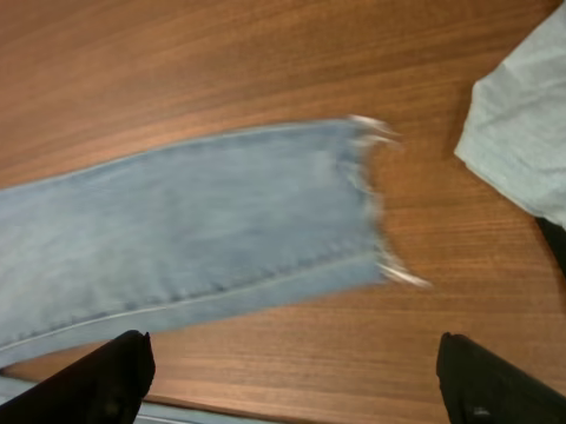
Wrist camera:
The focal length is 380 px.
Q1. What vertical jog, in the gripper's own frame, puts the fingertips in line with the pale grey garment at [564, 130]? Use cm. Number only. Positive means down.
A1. -2.2

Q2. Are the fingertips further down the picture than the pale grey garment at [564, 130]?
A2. yes

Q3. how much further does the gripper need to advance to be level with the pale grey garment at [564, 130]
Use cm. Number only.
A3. 15.2

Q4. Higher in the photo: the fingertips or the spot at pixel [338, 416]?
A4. the fingertips

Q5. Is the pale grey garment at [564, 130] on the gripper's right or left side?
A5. right

